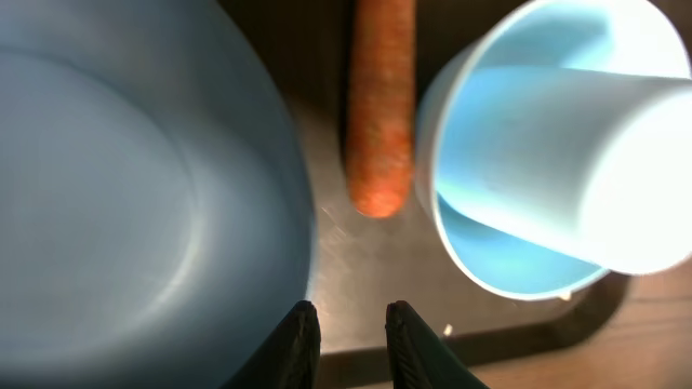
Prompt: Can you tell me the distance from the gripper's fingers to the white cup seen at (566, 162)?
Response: 7.7cm from the fingertips.

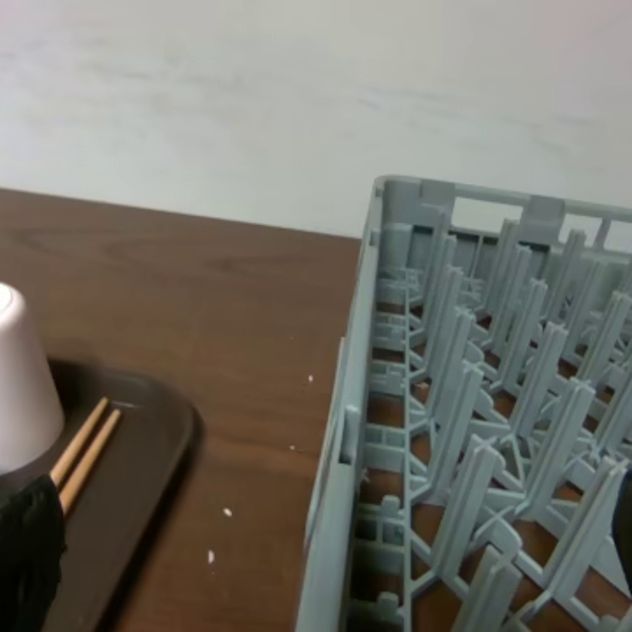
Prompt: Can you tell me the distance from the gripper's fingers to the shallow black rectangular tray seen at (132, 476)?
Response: 24.0cm from the fingertips.

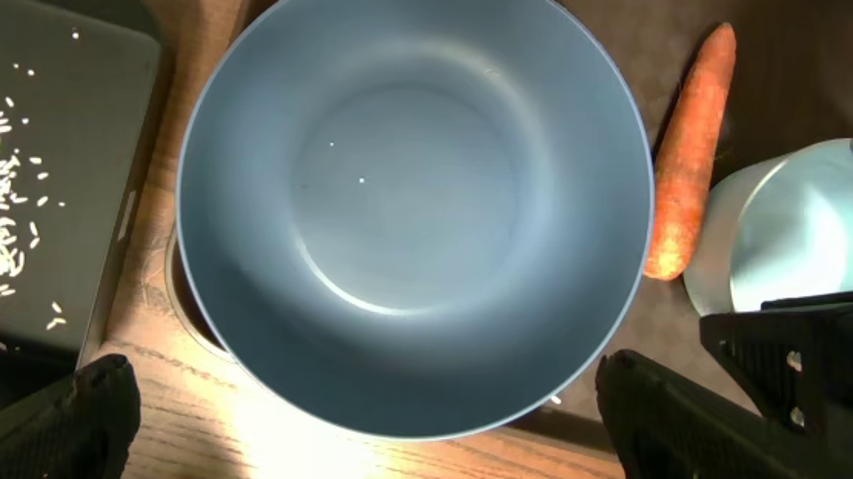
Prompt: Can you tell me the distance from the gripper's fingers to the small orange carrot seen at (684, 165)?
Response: 22.4cm from the fingertips.

